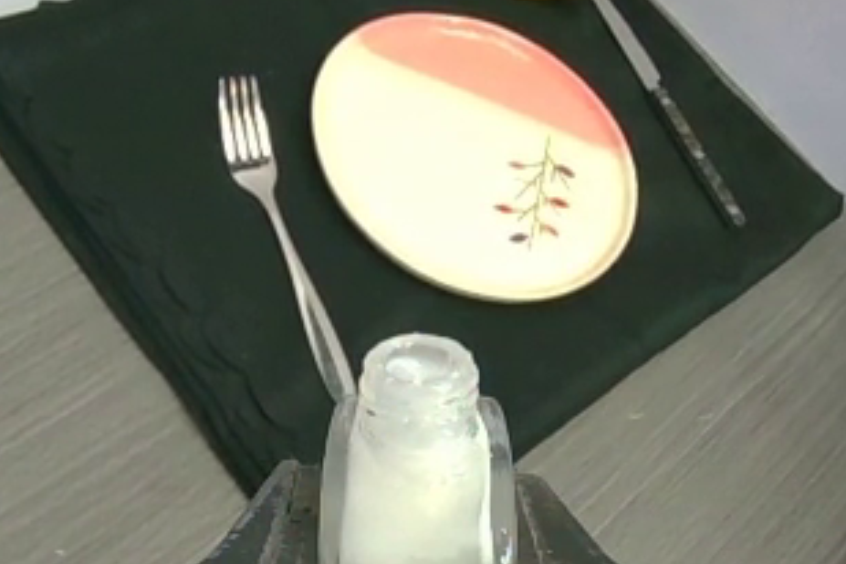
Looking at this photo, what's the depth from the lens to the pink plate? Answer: Depth: 64.2 centimetres.
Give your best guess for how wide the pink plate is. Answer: About 20.4 centimetres.
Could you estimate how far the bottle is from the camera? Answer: It's 11.1 centimetres away.
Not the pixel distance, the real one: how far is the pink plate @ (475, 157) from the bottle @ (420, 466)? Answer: Approximately 54.7 centimetres.
